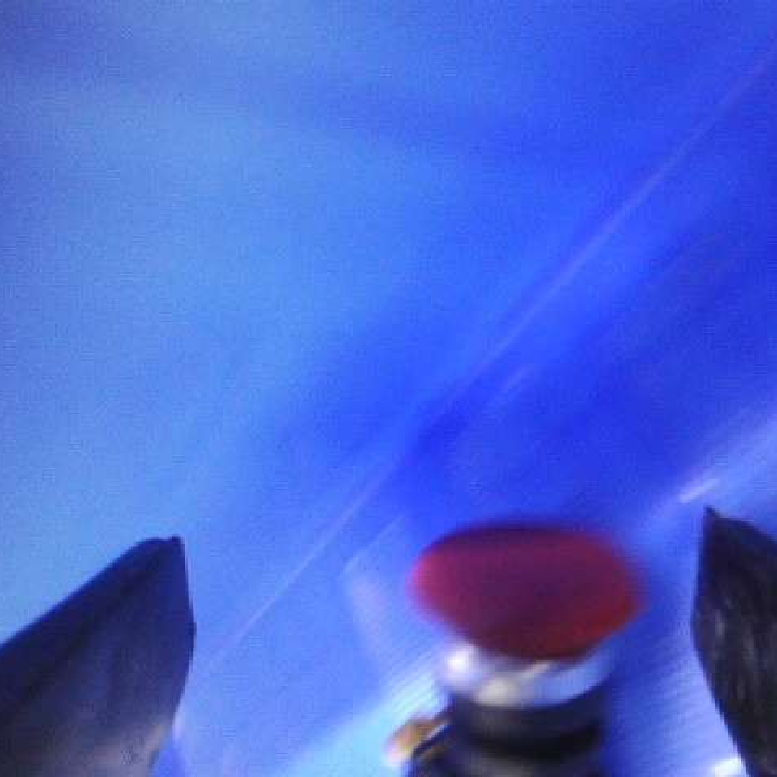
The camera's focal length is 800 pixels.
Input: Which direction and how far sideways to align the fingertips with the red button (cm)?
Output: 1.3 cm right
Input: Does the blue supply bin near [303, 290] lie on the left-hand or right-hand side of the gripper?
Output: Left
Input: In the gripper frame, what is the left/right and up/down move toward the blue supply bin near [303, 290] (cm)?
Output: 2.3 cm left, then 3.8 cm up
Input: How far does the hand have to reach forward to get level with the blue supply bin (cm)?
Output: 2.7 cm
